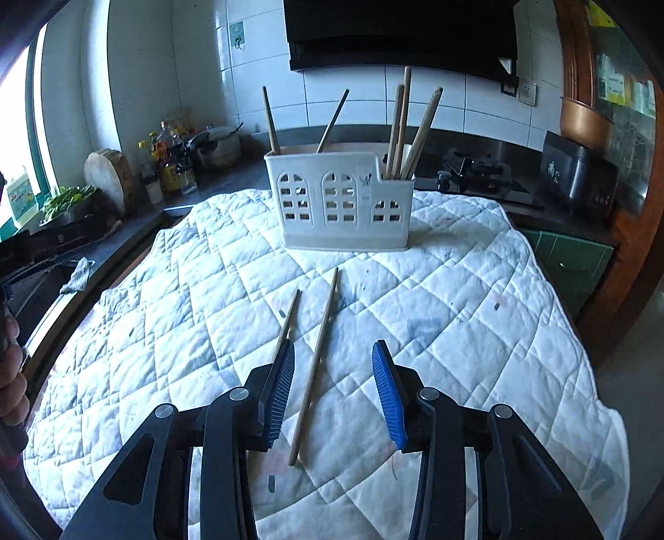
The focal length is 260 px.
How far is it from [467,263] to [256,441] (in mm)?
350

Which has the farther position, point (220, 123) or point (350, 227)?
point (220, 123)

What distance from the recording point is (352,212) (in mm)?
328

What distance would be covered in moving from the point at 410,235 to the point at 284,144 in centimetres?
86.3

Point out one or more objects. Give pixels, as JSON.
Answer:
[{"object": "window", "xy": [17, 136]}]

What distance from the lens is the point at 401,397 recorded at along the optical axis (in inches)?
3.13

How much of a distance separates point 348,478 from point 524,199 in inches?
31.25

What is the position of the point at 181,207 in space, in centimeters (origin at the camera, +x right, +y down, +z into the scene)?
(-47.2, -23.9, 68.2)

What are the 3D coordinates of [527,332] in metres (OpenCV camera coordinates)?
(0.226, 0.057, 0.227)

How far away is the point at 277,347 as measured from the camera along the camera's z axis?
24.6cm

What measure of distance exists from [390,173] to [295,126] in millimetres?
887

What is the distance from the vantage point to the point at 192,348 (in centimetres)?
24.9

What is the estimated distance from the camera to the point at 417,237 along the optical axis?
15.08 inches

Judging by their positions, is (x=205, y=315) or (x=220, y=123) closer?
(x=205, y=315)

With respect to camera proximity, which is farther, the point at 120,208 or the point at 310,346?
the point at 120,208

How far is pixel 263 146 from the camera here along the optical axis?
99.8 cm

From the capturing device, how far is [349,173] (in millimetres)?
291

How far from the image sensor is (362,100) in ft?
2.73
